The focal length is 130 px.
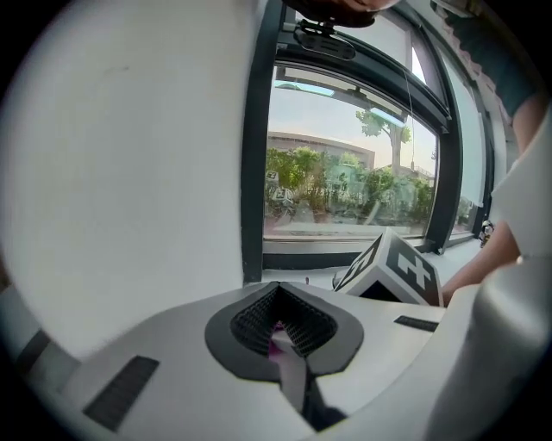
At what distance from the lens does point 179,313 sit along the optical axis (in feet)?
0.18

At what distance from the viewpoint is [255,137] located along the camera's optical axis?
0.20m

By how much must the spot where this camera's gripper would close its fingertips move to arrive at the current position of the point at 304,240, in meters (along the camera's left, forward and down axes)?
(-0.077, 0.298, 0.014)

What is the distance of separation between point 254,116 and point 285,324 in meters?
0.29

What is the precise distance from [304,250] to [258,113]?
33.4 centimetres

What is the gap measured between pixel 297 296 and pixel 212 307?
0.05 metres

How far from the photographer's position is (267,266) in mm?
333

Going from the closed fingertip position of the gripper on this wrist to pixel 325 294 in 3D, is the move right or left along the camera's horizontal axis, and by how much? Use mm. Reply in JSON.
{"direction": "right", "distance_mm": 25}

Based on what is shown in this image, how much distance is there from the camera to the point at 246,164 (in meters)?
0.21

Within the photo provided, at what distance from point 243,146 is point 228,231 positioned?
0.476 ft

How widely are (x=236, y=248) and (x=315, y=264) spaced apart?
0.23 m

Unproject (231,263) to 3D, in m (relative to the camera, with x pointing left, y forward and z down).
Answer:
(0.072, 0.194, 0.070)

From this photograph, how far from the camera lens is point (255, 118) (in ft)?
0.63

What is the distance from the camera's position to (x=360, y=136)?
34.3cm

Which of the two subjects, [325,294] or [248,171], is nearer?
[325,294]

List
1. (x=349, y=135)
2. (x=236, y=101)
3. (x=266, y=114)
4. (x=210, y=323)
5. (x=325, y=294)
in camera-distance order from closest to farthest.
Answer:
1. (x=210, y=323)
2. (x=325, y=294)
3. (x=236, y=101)
4. (x=266, y=114)
5. (x=349, y=135)

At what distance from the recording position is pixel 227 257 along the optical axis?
0.17m

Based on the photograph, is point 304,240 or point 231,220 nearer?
point 231,220

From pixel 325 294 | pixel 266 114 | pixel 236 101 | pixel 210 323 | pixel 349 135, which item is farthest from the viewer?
pixel 349 135

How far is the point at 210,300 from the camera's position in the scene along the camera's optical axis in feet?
0.24

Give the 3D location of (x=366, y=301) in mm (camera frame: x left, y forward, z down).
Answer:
(-55, 63, 50)

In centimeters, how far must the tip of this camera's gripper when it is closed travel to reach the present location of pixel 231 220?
12.4

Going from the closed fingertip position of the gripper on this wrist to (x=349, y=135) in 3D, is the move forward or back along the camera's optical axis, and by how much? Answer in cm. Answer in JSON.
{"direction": "forward", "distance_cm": 23.2}

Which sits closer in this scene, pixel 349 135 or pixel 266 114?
pixel 266 114

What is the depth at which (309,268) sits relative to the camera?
34.6 cm

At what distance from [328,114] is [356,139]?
0.12 m

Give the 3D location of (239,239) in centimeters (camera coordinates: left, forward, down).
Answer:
(7.1, 23.8, 3.8)
